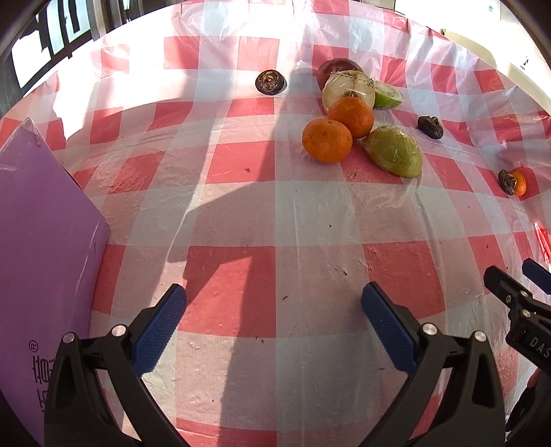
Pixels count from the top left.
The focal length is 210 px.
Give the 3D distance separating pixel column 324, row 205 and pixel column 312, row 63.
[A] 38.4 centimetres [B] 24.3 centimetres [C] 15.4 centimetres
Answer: B
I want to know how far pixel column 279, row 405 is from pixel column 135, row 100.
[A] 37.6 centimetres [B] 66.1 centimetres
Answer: A
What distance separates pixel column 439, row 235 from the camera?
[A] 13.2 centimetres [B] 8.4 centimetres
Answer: A
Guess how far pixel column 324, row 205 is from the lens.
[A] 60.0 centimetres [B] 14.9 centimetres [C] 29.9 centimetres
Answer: B
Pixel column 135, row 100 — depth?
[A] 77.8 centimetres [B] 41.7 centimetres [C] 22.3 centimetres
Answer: C
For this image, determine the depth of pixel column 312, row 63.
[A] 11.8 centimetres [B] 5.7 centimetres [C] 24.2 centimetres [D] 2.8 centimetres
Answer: C
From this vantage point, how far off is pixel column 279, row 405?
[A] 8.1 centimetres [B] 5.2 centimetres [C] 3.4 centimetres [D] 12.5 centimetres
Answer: A
